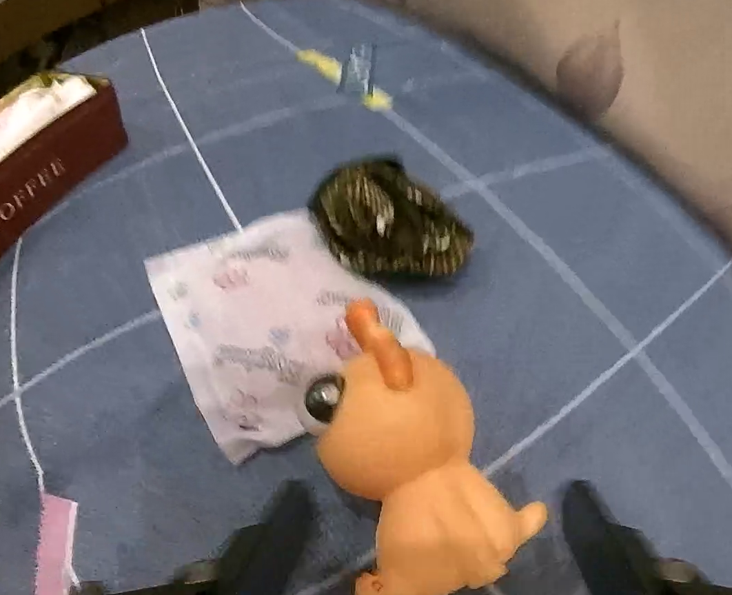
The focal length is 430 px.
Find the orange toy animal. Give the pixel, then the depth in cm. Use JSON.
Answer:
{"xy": [418, 460], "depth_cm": 8.8}

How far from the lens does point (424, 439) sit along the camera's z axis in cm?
8.8

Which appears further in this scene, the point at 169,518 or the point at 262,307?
the point at 262,307

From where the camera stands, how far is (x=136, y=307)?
0.535 feet

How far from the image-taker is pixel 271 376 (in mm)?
135

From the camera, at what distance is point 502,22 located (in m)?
0.313

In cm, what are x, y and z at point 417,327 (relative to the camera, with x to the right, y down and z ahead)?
(1.9, 1.1, 15.9)

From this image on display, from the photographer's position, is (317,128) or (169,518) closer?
(169,518)

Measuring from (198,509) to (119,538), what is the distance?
3.3 centimetres

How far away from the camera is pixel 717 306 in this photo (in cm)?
19.1

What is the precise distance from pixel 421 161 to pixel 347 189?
7.1 centimetres

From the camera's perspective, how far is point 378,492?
0.090m

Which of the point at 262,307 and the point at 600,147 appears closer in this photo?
the point at 262,307

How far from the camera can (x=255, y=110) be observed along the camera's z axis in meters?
0.267

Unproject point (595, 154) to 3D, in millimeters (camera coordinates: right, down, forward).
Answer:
(162, -114, 270)

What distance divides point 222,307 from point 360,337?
7.2cm

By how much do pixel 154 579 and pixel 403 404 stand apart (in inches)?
3.98

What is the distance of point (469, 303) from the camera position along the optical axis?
0.175 m

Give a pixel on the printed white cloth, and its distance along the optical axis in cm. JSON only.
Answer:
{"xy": [251, 320], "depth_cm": 14.8}
